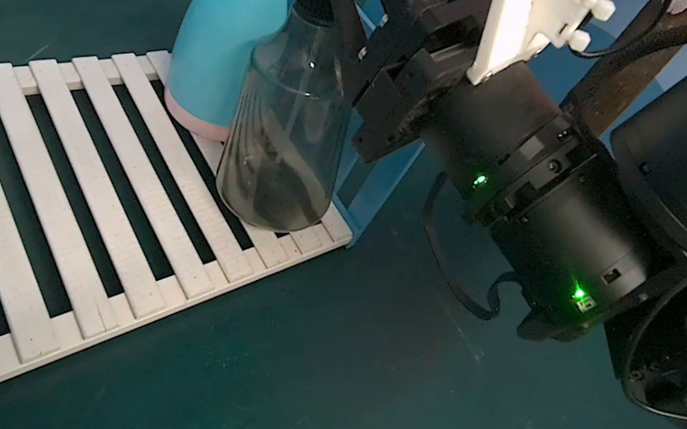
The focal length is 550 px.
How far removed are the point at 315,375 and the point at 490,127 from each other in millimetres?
206

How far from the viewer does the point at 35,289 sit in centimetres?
30.8

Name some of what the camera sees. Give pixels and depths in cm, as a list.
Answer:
- light-blue bottle (226, 30): 35.7 cm
- dark smoky bottle (286, 123): 33.0 cm

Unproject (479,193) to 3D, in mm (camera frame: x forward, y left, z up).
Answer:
(239, -57, 9)

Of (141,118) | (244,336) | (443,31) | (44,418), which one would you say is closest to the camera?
(443,31)

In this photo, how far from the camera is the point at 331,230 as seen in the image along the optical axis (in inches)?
16.37

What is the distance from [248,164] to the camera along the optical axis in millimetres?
356

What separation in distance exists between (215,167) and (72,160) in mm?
96

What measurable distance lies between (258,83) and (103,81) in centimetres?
14.6

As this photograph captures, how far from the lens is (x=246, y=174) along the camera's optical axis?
36.0cm

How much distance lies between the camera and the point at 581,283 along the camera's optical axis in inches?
8.99

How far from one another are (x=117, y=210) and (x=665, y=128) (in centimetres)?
30.3

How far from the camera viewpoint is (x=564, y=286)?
232mm

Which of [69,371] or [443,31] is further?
[69,371]

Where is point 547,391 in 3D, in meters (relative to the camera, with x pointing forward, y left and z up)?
(0.445, -0.153, -0.123)

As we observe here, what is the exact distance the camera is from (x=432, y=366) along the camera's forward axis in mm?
411

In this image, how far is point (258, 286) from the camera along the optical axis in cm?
38.2

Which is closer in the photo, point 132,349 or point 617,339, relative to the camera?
point 617,339
